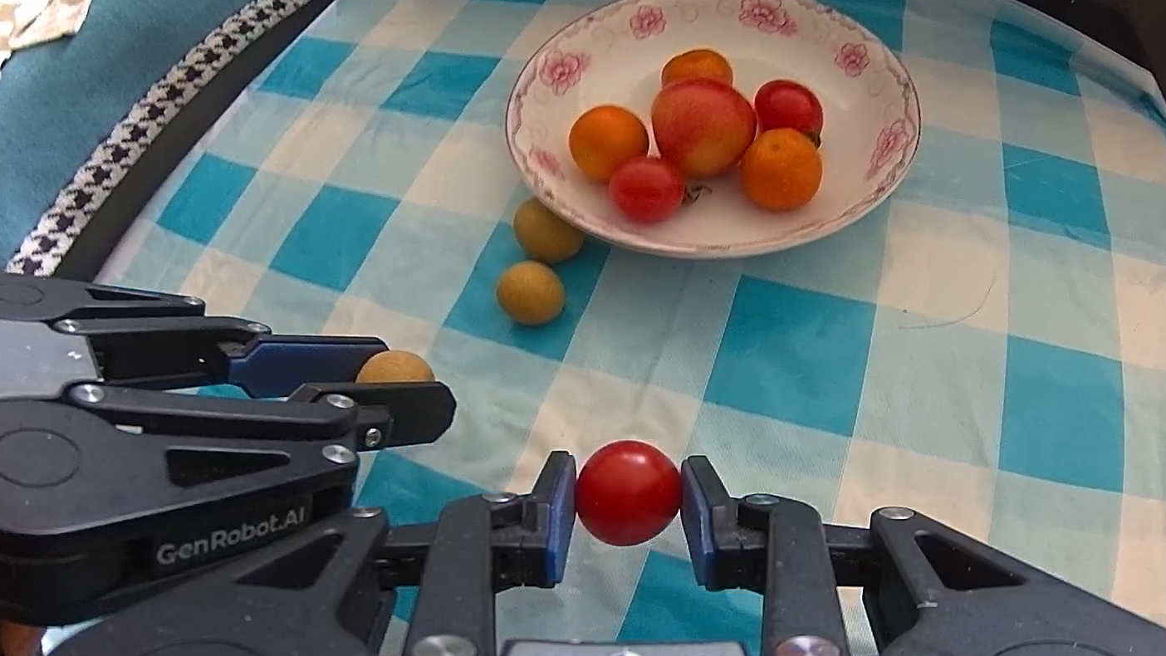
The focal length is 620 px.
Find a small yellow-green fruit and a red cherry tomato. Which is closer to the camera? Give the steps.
Small yellow-green fruit: pixel (385, 364), depth ≈ 17.3 cm
Red cherry tomato: pixel (629, 488), depth ≈ 13.3 cm
Compare the depths: 13.3 < 17.3
Closer: red cherry tomato
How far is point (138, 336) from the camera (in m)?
0.123
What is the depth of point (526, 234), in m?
0.248
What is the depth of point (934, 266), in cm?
23.3
